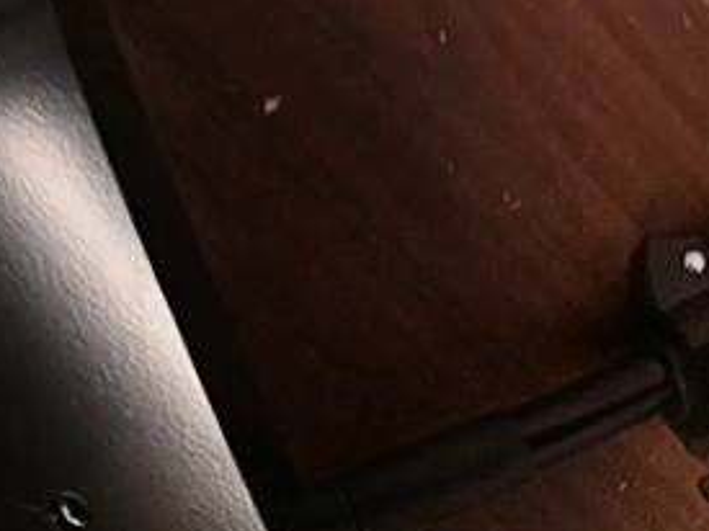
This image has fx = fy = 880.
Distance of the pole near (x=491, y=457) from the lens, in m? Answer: 0.223 meters.
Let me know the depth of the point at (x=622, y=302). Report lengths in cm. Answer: 26.1 centimeters.
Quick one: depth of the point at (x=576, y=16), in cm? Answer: 25.3 centimeters.
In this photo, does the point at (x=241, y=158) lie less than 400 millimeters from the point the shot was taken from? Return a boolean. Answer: True
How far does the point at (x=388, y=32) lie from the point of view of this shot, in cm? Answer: 24.3 centimeters.
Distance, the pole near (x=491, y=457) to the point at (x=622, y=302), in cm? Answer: 7.1 centimeters.
